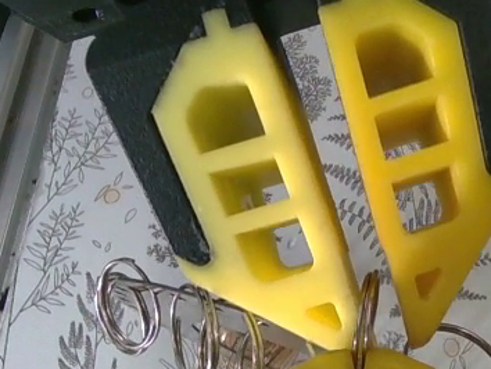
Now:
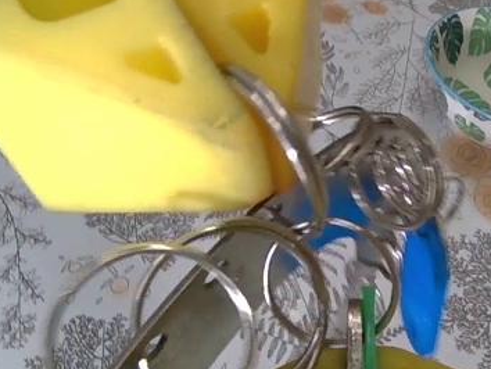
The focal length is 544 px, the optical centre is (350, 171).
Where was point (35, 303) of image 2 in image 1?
hidden
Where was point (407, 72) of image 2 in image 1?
out of view
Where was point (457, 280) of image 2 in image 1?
out of view
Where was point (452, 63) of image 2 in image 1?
out of view
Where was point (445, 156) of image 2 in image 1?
out of view
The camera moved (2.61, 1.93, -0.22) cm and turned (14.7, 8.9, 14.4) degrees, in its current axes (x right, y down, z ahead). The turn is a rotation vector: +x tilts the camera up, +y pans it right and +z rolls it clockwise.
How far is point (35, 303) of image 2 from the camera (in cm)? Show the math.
Match in image 1: hidden, so can't triangulate
Estimated depth ≈ 25.7 cm
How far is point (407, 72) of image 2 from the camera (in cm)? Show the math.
Match in image 1: out of view, so can't triangulate
Estimated depth ≈ 40.8 cm
